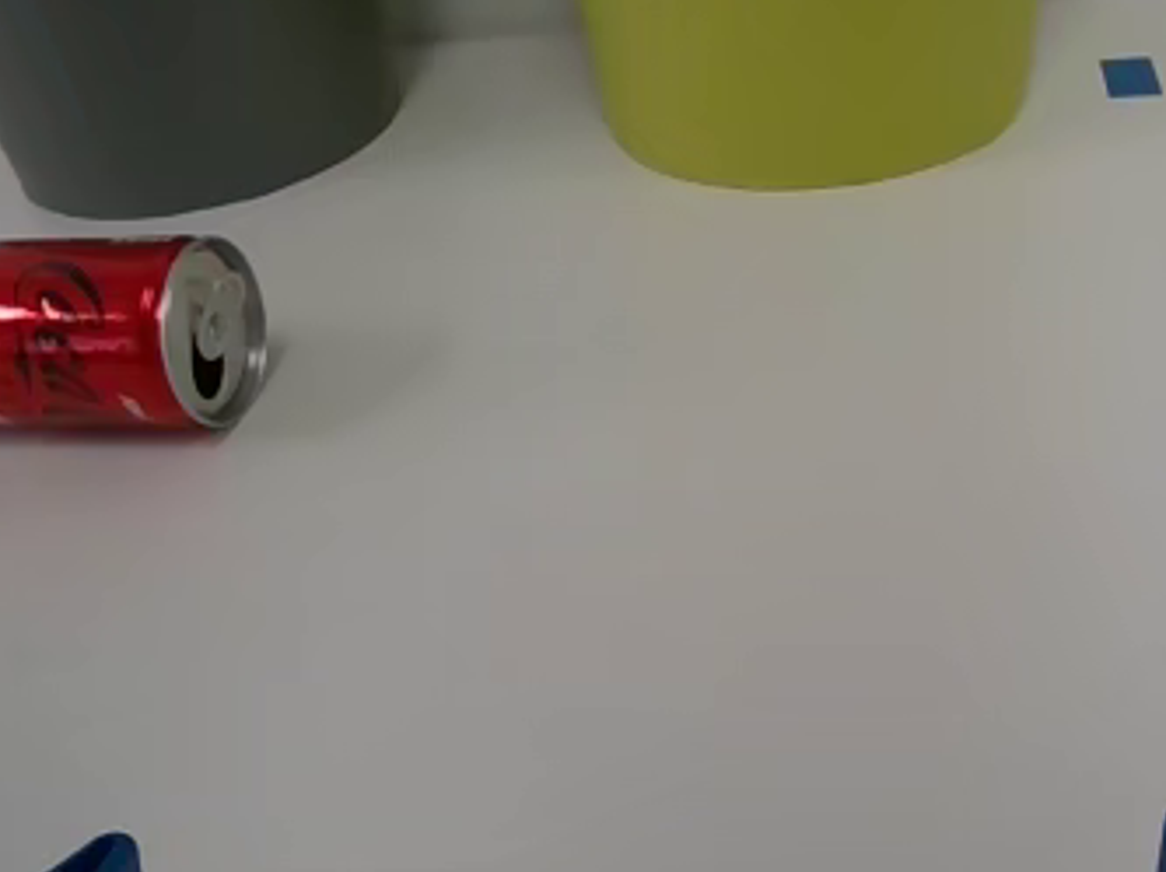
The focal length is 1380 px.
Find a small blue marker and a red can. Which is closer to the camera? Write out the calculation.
Small blue marker: at (1129, 75), depth ≈ 51.5 cm
Red can: at (166, 330), depth ≈ 35.6 cm
Compare the depths: 35.6 < 51.5
Answer: red can
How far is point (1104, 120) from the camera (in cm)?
48.5
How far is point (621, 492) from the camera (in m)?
0.341
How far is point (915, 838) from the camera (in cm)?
24.7
